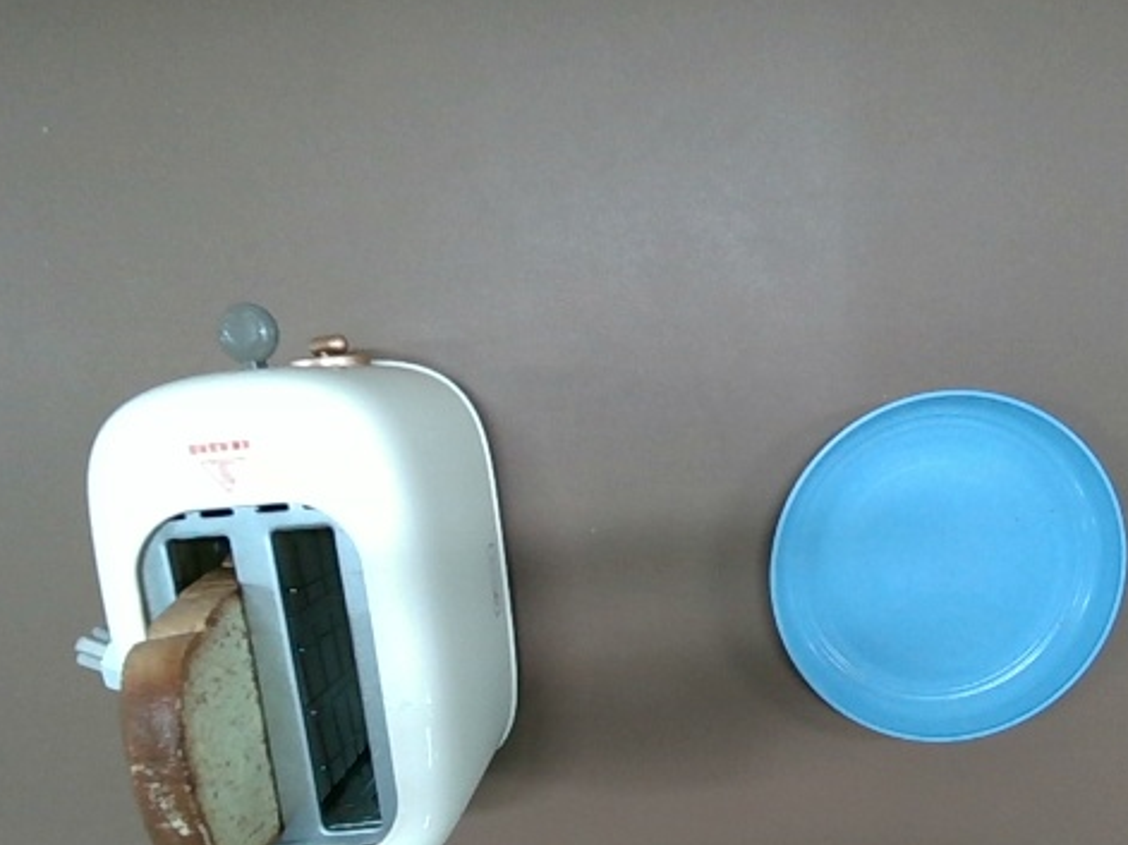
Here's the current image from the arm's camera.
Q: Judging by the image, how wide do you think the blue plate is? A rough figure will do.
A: Around 0.20 meters.
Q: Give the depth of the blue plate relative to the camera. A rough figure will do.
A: Around 0.53 meters.
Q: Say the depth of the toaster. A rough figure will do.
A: Around 0.36 meters.
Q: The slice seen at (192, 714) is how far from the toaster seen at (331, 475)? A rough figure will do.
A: Around 0.10 meters.
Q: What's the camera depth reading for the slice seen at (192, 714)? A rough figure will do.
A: Around 0.32 meters.
